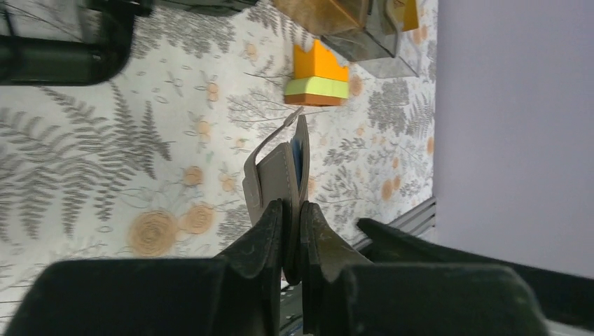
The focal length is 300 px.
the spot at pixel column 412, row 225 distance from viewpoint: 63.8 centimetres
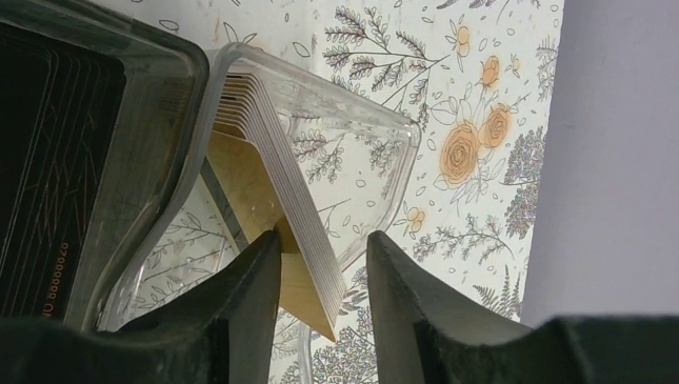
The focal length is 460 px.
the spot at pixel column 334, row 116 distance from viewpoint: 21.5 centimetres
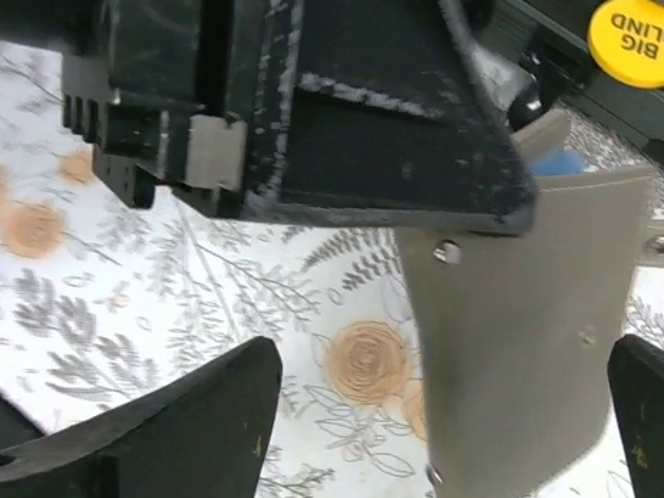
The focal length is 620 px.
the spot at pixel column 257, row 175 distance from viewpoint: 10.1 centimetres
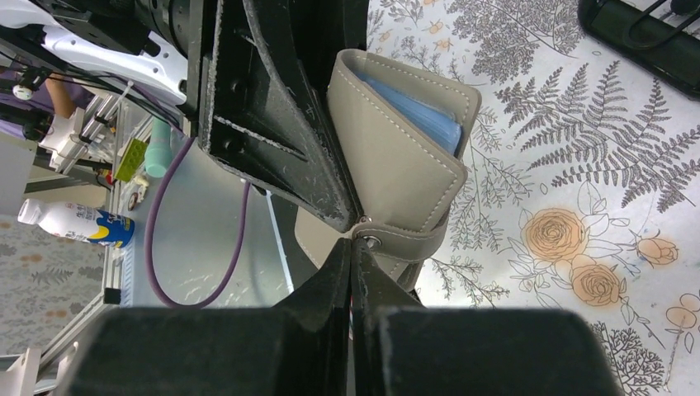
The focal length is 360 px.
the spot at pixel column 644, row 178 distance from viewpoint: 23.1 centimetres
